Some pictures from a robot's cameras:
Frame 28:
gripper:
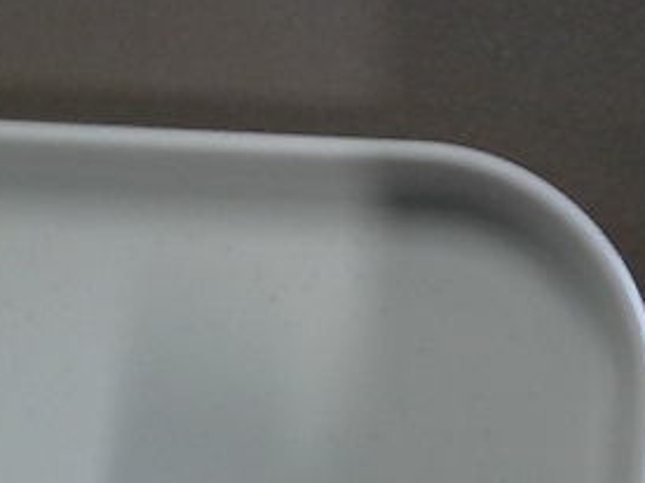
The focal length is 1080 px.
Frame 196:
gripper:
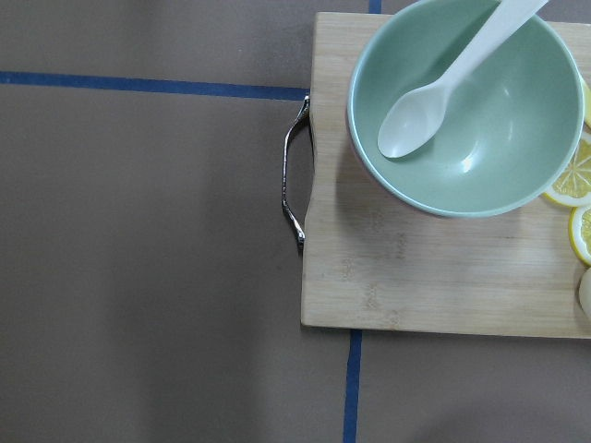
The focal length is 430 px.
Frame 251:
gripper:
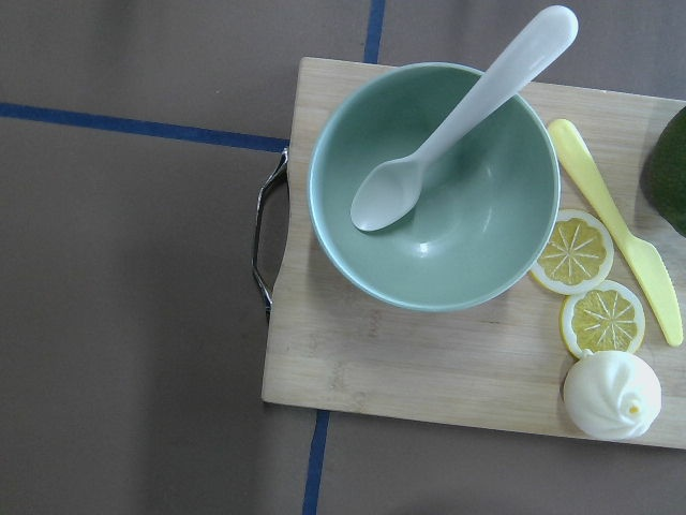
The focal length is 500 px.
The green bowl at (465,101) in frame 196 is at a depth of 30 centimetres.
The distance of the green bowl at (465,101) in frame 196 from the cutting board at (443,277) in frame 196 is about 13 centimetres.
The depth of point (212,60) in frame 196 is 34 centimetres.
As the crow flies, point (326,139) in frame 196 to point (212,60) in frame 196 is 11 centimetres.
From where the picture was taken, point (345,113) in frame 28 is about 16 centimetres away.
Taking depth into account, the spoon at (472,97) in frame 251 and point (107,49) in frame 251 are 26 centimetres apart.
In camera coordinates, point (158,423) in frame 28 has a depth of 17 centimetres.
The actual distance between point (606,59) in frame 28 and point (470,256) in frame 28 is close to 3 centimetres.
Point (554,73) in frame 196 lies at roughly 26 centimetres from the camera.
